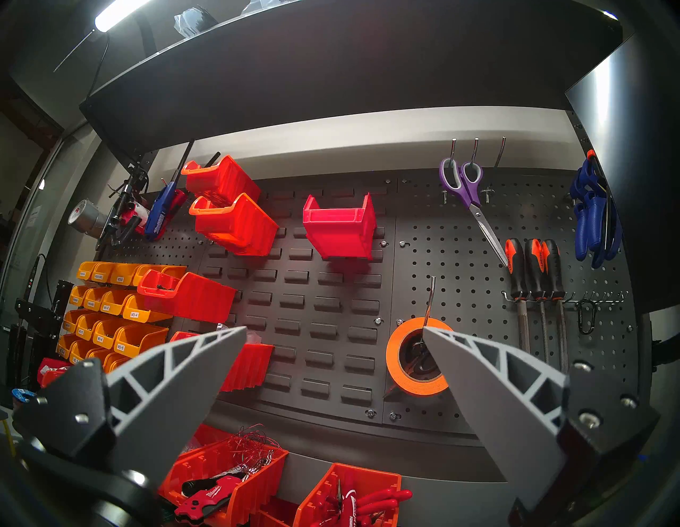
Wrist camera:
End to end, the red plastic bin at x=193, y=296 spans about seventeen centimetres.
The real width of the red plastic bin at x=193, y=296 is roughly eight centimetres.
